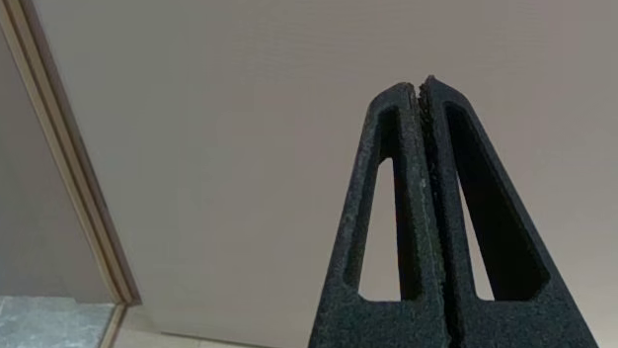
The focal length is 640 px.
Prompt: Check which of the spot at <319, 78> and the spot at <274, 286> is farther from the camera.
Response: My answer is the spot at <274, 286>.

Prompt: The spot at <274, 286> and the spot at <615, 254>: distance (mm)?
Response: Estimated: 429 mm.

Prompt: How far from the spot at <364, 87> is the spot at <586, 175> (mm)?
Response: Just about 245 mm.

Prompt: is the spot at <294, 159> further away than 1500 mm from cam
Return a boolean.
Response: false

Prompt: From this vantage point, how far off is the spot at <615, 254> (mm)?
Response: It's roughly 699 mm from the lens.

